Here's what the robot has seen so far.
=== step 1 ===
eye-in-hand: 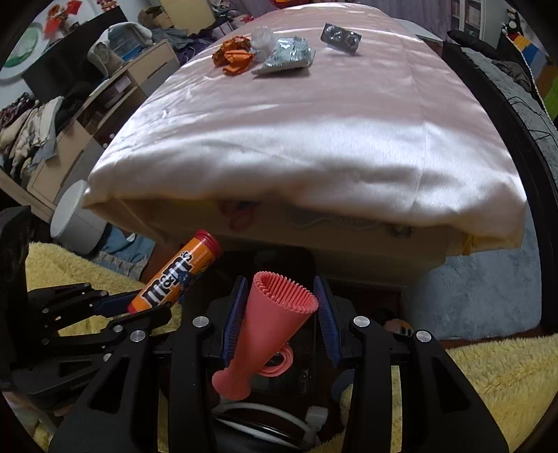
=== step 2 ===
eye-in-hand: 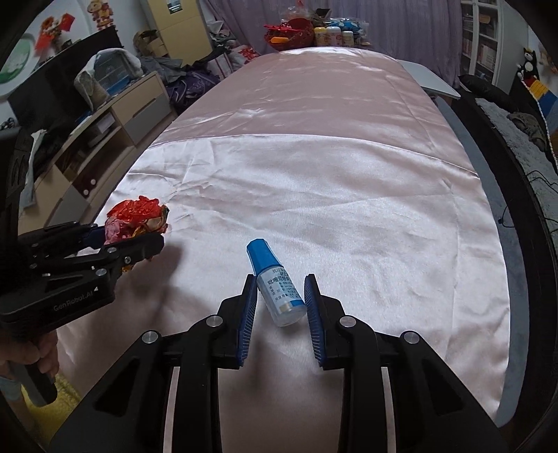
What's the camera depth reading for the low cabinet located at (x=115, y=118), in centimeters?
approximately 94.7 cm
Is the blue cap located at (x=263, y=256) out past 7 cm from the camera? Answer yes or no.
yes
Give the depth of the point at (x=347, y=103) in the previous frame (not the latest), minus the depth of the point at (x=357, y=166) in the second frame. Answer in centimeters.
-5.4 cm
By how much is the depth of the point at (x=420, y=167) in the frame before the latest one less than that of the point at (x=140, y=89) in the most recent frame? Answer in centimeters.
91.1 cm
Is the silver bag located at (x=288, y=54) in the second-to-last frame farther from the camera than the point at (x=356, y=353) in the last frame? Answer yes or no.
yes
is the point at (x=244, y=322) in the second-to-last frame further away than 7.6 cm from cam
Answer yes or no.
yes
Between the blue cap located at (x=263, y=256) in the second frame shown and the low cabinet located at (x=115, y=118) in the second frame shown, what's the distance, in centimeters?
approximately 151.4 cm
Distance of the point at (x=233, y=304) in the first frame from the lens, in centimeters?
approximately 9.1 cm
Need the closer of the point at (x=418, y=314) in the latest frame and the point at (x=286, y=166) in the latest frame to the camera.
the point at (x=418, y=314) in the latest frame
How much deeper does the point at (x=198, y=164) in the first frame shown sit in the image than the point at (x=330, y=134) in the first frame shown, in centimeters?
approximately 2.6 cm
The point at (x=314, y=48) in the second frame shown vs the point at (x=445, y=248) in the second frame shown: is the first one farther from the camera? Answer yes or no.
yes
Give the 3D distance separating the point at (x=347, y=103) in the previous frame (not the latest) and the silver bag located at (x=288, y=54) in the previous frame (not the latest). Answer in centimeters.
approximately 11.7 cm
